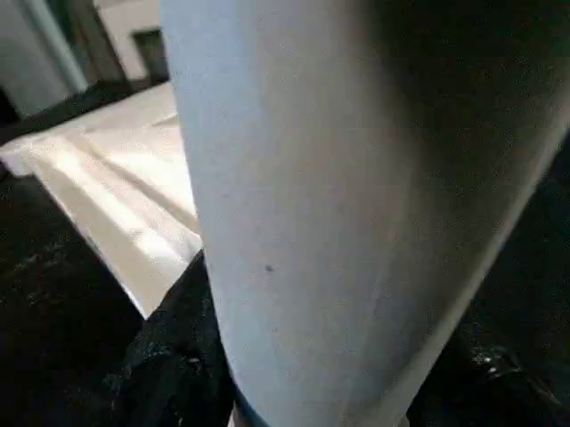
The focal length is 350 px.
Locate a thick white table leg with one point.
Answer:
(330, 205)

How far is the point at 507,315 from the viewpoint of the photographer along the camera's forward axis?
202 millimetres

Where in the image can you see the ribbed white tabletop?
(115,188)

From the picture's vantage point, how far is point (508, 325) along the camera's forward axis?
0.197 metres

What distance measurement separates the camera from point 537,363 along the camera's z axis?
17.7cm

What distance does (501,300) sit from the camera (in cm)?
21.0
